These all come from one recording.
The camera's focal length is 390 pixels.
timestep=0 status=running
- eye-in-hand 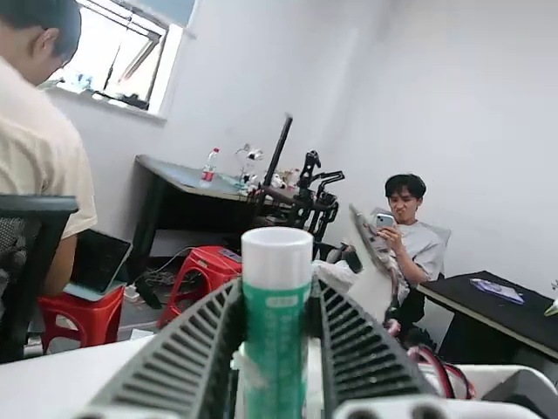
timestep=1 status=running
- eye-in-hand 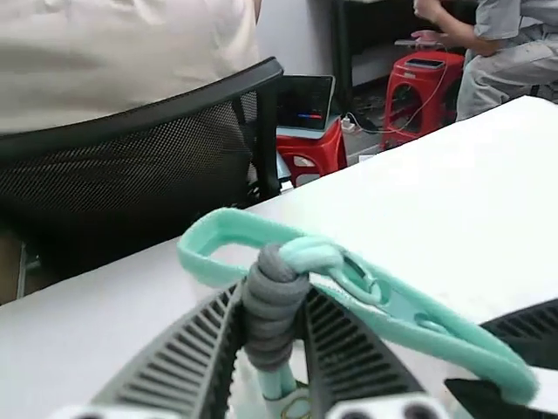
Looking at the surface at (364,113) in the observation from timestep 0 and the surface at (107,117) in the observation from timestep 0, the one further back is the surface at (364,113) in the observation from timestep 0.
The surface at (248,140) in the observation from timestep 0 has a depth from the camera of 9.5 feet.
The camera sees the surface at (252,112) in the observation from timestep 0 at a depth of 9.4 feet.
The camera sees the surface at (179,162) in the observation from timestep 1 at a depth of 1.8 feet.
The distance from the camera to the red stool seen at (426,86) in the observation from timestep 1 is 6.2 feet.
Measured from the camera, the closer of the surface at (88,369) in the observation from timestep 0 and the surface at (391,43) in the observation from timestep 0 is the surface at (88,369) in the observation from timestep 0.
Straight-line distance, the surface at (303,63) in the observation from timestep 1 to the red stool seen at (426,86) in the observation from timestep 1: 2.5 feet.
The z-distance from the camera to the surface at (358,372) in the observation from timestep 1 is 0.3 feet.
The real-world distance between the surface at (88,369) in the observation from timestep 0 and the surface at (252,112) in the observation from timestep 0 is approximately 8.3 feet.
